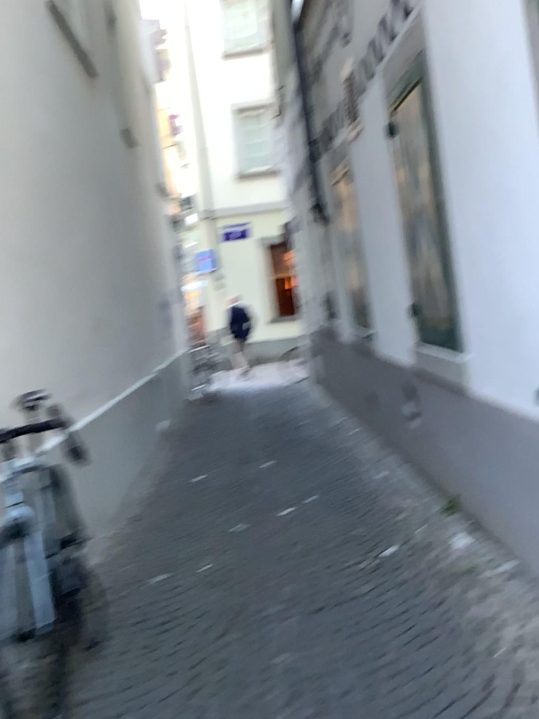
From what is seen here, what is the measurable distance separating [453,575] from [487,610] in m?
0.44

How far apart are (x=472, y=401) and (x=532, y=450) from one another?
2.67ft

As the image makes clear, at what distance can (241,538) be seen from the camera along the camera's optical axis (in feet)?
15.1

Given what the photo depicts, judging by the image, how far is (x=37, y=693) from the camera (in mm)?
2721

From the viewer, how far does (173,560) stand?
4.31 meters

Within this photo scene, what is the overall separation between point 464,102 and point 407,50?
1072 millimetres

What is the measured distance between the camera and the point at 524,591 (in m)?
3.18

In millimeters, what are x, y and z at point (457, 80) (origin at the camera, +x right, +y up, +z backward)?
(783, 1167, -3308)

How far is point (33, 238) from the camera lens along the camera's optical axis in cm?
430

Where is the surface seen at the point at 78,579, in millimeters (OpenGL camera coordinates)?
(-915, -1057, -3934)

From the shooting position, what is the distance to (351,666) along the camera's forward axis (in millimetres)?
2841

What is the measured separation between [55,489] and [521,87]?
2693 millimetres

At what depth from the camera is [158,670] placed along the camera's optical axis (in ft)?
9.94

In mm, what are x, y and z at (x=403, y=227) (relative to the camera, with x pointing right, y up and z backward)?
(786, 770, -4662)

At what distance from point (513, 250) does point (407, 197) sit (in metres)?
1.64

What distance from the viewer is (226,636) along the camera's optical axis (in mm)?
3290

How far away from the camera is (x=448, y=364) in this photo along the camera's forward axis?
4.17 meters
